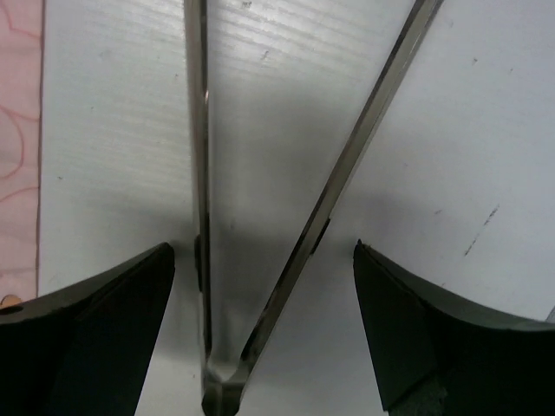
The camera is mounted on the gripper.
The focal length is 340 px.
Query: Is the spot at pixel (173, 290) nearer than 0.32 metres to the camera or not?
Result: Yes.
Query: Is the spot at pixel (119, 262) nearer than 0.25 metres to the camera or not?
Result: Yes.
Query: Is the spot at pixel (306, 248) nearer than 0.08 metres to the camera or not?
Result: No.
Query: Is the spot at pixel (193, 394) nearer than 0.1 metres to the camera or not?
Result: No.
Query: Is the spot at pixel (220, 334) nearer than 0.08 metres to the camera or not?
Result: No.
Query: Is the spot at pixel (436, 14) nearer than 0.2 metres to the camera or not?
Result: Yes.
